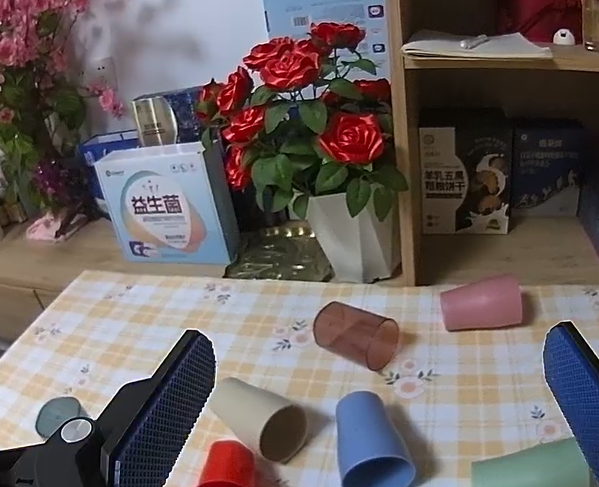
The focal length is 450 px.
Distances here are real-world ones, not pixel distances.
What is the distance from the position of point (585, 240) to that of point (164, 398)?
0.881 metres

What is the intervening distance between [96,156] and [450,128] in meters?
0.895

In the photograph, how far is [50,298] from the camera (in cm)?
98.7

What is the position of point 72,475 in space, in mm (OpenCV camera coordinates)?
(-42, 41, 66)

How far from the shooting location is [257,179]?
1.951 feet

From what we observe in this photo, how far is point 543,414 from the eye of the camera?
43.4 centimetres

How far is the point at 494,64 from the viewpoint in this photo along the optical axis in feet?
1.499

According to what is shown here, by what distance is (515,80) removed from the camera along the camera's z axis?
0.797 meters

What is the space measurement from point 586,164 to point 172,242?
868 millimetres

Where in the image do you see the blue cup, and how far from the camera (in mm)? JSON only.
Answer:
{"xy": [374, 447], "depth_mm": 381}

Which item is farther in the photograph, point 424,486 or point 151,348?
point 151,348

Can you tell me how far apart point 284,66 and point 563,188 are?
2.092ft

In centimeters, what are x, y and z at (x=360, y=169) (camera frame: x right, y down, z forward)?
(8.3, -10.2, 61.5)

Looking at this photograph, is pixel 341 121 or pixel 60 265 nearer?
pixel 341 121

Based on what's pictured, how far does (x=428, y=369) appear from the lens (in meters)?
0.542

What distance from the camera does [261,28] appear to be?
0.926m

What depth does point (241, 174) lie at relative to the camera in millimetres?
666

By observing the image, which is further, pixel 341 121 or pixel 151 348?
pixel 151 348
